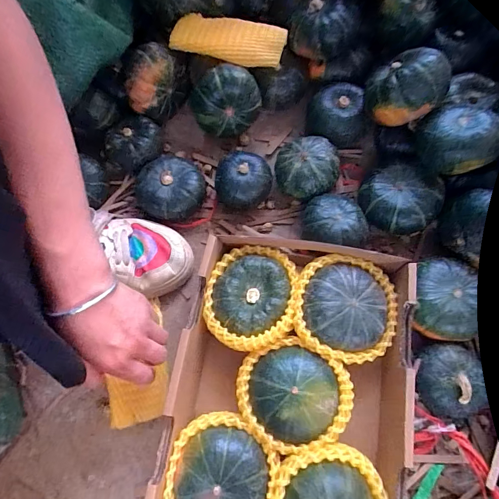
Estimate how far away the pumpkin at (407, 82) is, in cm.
40.6
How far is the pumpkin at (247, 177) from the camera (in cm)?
45.1
